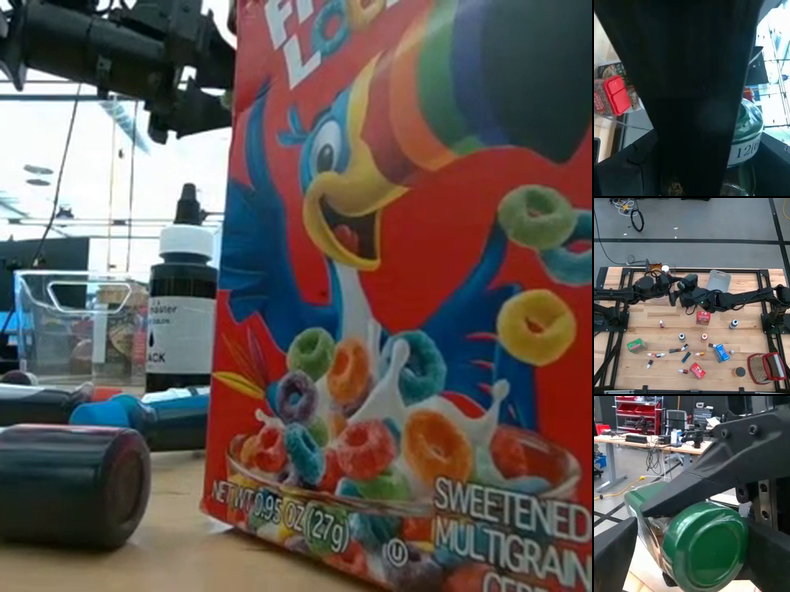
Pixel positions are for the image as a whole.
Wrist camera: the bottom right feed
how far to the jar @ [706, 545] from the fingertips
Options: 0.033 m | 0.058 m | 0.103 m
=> 0.033 m
